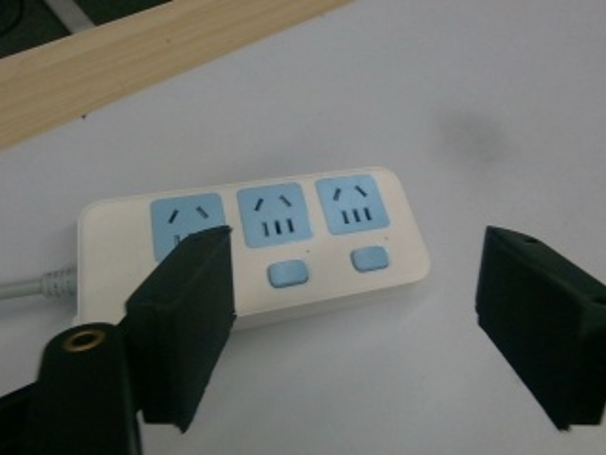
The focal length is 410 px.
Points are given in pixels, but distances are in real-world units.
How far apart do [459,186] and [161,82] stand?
211 mm

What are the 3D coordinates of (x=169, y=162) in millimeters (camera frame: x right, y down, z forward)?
(-80, -39, 252)

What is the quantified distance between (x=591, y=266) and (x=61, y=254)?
1.034ft

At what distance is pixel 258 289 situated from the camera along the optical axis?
7.52 inches

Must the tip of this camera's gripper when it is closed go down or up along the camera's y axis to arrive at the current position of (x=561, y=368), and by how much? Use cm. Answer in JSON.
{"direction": "down", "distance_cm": 1.8}

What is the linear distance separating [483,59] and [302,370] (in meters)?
0.289

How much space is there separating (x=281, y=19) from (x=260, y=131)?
14.3 centimetres

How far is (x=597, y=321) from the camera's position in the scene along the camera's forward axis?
0.218ft

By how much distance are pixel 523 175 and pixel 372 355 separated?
17.3 cm

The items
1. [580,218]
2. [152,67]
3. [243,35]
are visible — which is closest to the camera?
[580,218]

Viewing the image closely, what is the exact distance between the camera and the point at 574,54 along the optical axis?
1.160 ft

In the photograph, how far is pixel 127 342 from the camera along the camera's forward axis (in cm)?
7.1

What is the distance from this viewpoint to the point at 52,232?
0.223 metres

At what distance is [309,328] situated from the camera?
21.7cm

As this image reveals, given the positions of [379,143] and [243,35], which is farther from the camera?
[243,35]

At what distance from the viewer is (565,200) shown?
27.8 centimetres

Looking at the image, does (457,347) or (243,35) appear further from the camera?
(243,35)

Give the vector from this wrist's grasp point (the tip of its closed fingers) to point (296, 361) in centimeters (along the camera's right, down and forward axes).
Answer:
(-1.8, 6.0, 9.6)

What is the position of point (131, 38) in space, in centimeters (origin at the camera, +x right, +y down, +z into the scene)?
(-13.3, -14.6, 32.3)

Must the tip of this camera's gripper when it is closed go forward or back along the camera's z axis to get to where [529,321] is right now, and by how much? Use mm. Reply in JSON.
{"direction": "back", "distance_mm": 32}

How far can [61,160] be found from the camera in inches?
9.56

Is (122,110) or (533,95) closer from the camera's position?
(122,110)

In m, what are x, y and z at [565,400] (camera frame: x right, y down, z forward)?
(0.047, 0.031, 0.071)

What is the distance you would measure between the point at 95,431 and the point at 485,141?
0.992ft

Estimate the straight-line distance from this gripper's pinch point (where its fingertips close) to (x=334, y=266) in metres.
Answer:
0.088

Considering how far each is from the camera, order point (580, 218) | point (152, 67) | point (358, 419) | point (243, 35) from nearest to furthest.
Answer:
point (358, 419)
point (580, 218)
point (152, 67)
point (243, 35)

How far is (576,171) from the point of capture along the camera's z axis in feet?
0.957
